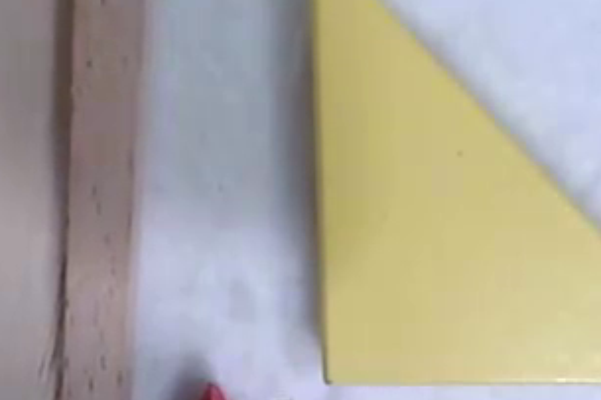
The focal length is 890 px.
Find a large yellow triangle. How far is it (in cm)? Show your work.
Pixel: (466, 274)
Edges: (324, 355), (528, 158)
Apparent size = √((528 − 324)² + (355 − 158)²) = 284 px
Physical size ≈ 4.5 cm
Distance = focal length × physical size ÷ apparent size = 890 × 4.5 ÷ 284 = 14.1 cm
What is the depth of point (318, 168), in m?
0.14
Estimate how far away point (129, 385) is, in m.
0.15
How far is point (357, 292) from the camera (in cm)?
14.3
